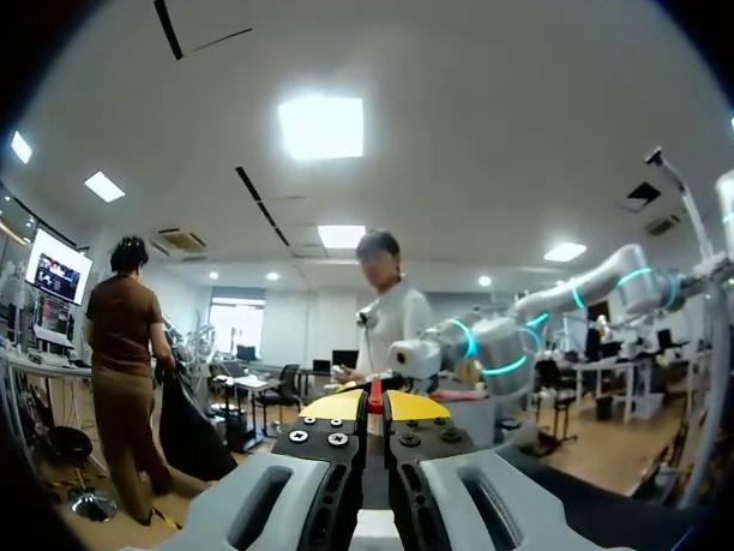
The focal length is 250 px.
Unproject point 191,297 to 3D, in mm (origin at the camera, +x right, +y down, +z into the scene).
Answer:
(-3997, 457, 4762)

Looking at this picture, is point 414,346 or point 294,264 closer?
point 414,346

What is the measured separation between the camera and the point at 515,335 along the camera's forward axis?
44.5 centimetres

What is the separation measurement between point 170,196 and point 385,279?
277.1 centimetres

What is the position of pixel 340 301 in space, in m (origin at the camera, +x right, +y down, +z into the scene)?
(-0.537, 0.524, 5.025)

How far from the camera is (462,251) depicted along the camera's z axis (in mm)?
3692

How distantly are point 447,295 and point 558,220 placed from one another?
2818 mm

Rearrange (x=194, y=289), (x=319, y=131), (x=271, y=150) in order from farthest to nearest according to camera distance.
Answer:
(x=194, y=289) → (x=271, y=150) → (x=319, y=131)

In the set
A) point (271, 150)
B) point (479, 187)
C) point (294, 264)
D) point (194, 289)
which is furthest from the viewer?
point (194, 289)

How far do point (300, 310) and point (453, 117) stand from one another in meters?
4.450

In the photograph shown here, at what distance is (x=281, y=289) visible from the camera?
5165 millimetres

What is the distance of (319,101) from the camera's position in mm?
1334

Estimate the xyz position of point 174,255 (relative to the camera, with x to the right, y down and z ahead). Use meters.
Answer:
(-3.533, -0.397, 3.672)

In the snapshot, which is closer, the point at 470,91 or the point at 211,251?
the point at 470,91

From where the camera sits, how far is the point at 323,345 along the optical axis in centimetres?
483.1

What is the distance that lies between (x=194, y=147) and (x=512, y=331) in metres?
2.473

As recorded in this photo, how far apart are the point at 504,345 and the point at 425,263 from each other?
3.641m

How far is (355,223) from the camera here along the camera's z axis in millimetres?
3012

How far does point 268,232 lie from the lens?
3169 mm

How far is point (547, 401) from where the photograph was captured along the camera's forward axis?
117.21 inches

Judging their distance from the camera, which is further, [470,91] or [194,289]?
[194,289]

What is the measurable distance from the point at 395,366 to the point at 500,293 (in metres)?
5.326

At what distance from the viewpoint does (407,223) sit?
2.994 metres
